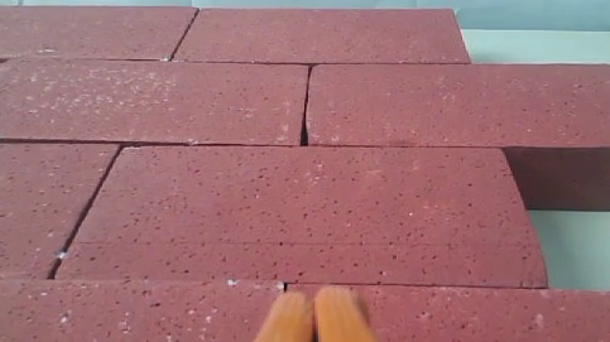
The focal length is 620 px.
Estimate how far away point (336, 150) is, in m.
0.39
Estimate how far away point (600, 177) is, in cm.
39.5
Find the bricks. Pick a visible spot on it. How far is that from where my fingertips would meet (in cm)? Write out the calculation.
Where the fingertips would meet: at (317, 338), depth ~ 12.0 cm
Bricks: at (298, 212), depth ~ 33.7 cm
Ahead = object depth - fingertip depth = 33.7 - 12.0 = 21.7 cm
Right of the fingertips ~ -1.1 cm
Down from the fingertips ~ -1.0 cm
Total distance = sqrt(ahead**2 + right**2 + down**2) = sqrt(21.7**2 + (-1.1)**2 + (-1.0)**2) = 21.8 cm
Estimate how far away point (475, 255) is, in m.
0.31
